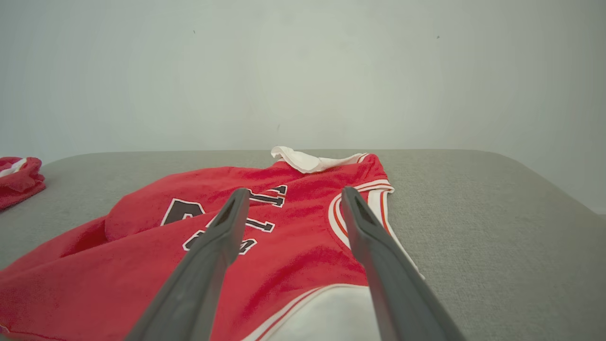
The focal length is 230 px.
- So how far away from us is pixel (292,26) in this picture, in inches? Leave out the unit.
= 20.5
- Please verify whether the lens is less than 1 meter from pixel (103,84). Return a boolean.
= True
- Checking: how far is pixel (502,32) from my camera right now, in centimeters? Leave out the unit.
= 47.2
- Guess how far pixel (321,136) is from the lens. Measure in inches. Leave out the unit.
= 25.0
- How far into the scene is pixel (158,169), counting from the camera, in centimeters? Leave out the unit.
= 40.5
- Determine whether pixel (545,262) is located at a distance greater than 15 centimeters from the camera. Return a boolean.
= True
